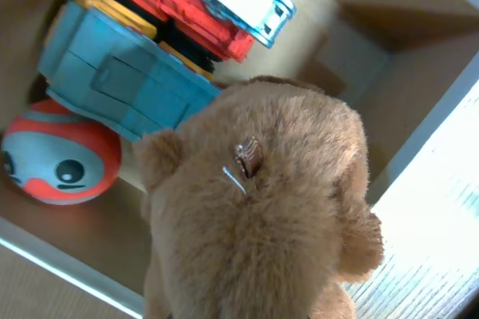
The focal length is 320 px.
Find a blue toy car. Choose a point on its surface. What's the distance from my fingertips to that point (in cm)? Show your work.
Where the fingertips would meet: pixel (231, 278), depth ≈ 9.5 cm
Blue toy car: pixel (120, 81), depth ≈ 14.3 cm
Forward = object depth − fingertip depth = 14.3 − 9.5 = 4.8 cm
Right of the fingertips ≈ -5.2 cm
Down from the fingertips ≈ -7.3 cm
Straight-line distance = √(forward² + right² + down²) = √(4.8² + (-5.2)² + (-7.3)²) = 10.2 cm
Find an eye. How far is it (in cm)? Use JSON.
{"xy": [70, 168], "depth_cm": 15.9}
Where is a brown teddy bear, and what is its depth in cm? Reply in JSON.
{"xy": [266, 226], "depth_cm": 7.2}
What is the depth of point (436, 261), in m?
0.238
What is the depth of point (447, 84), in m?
0.129
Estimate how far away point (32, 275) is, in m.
0.275
